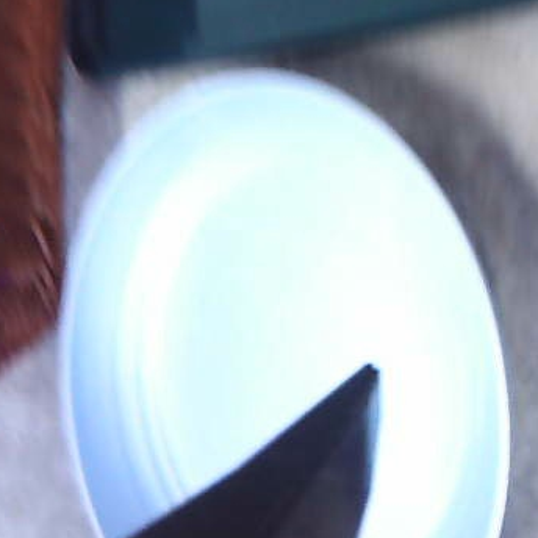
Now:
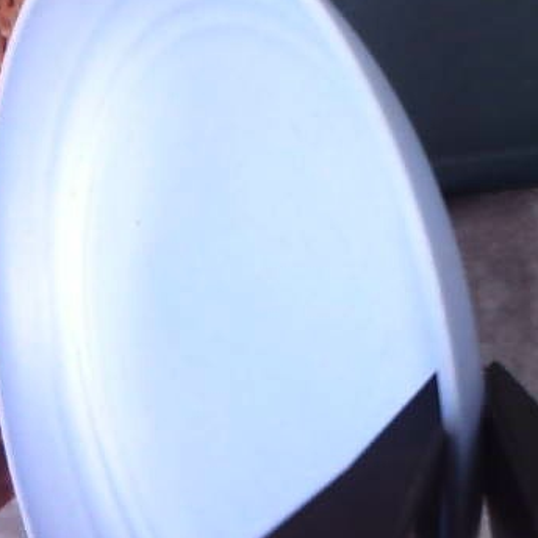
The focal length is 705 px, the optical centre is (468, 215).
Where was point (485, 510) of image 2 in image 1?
on the gripper
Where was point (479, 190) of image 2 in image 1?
[448, 17]
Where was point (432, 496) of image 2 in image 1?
on the gripper
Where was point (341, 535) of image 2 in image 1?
on the gripper
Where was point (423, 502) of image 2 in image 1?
on the gripper
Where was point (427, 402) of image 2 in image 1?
on the gripper
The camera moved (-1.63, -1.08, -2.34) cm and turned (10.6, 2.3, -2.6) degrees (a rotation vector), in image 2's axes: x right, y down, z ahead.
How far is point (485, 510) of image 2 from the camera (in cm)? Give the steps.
In image 1: it moves with the camera, so can't triangulate
Depth by eye: about 10.9 cm
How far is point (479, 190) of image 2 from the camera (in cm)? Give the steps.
In image 1: (448, 17)
Lens distortion: small
With the camera's turn undone = (448, 17) rotated by (-10.6, -2.3, 2.6) degrees = (427, 151)
Shift in x = 427 - 479 = -52 px
Pixels from centre = 427 - 468 = -41 px
Depth = (focal length * move right - pixels from centre * move ahead) / shift = (705 * (-1.63) - (-41) * (-2.34)) / (-52) = (-1149.15 - 95.94) / (-52) = -1245.09 / (-52) = 23.9 cm
